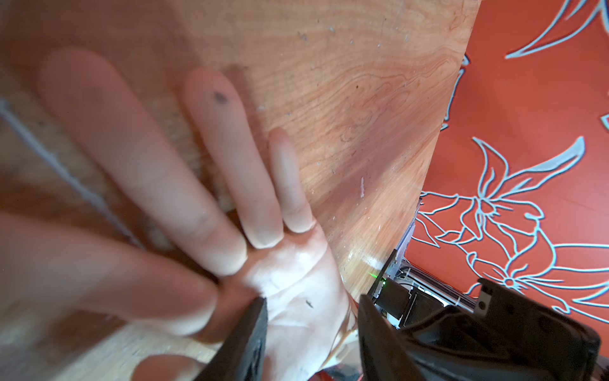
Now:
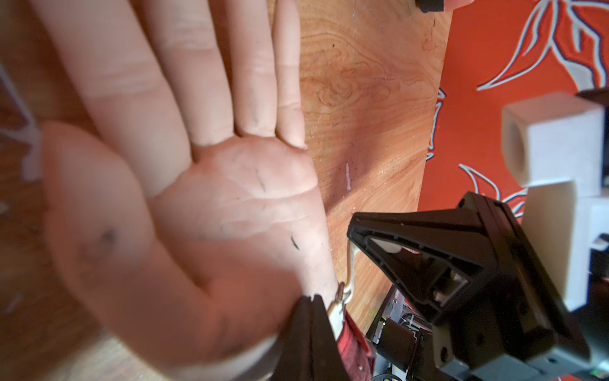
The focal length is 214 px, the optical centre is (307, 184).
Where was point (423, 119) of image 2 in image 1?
[441, 99]
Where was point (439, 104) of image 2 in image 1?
[461, 71]
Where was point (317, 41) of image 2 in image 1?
[343, 91]
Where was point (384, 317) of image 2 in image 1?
[385, 277]
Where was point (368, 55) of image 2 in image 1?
[390, 73]
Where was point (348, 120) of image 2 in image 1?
[366, 142]
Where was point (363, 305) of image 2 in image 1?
[367, 273]
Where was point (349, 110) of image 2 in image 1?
[368, 133]
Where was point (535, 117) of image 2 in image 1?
moved
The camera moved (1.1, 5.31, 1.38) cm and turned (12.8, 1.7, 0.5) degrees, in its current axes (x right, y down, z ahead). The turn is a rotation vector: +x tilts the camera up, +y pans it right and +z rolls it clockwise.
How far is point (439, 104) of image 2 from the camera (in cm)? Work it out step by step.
In image 1: (461, 71)
Lens distortion: small, but non-square pixels can throw off triangulation
Depth ≈ 53.8 cm
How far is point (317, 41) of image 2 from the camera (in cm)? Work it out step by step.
In image 1: (343, 91)
Lens distortion: small, but non-square pixels can throw off triangulation
Depth ≈ 11.9 cm
